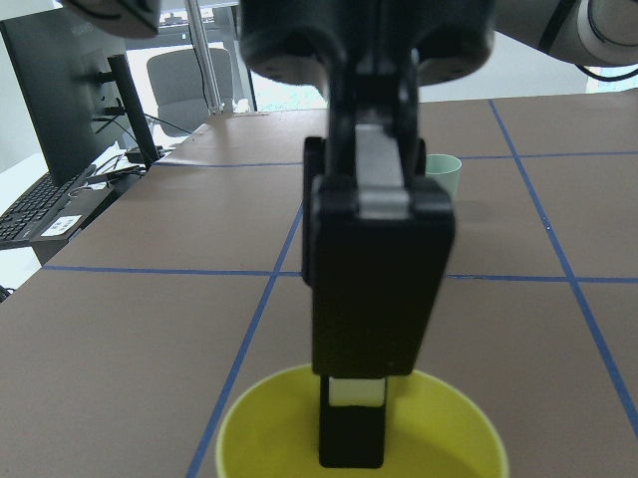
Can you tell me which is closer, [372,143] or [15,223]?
[372,143]

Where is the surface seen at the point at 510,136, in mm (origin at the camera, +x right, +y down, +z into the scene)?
(424, -231, 1024)

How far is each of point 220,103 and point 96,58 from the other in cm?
36.5

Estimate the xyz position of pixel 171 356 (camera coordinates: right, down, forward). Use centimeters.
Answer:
(-17.7, 13.8, 55.6)

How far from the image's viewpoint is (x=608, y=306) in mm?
552

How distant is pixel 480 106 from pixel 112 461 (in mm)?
1152

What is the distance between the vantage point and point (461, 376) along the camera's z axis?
0.486 m

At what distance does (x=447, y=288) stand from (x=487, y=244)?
12.3 cm

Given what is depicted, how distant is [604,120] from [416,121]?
115.6cm

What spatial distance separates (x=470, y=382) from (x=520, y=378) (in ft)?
0.171

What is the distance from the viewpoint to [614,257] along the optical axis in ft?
2.068

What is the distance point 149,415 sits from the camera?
19.07 inches

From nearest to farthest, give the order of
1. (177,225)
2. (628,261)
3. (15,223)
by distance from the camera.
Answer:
1. (628,261)
2. (177,225)
3. (15,223)

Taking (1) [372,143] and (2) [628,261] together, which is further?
(2) [628,261]

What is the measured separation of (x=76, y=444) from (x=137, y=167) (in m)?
0.871

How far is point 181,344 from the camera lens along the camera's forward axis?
571 mm

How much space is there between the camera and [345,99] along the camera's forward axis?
0.107 m

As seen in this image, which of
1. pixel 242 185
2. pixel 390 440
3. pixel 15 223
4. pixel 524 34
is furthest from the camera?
pixel 15 223

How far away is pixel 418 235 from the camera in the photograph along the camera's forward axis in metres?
0.082

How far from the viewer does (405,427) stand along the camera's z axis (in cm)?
18.1

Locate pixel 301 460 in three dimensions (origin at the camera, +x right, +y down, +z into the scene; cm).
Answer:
(-0.6, 8.1, 17.0)

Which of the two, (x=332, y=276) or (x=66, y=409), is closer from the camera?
(x=332, y=276)

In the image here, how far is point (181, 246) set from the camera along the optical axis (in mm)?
770
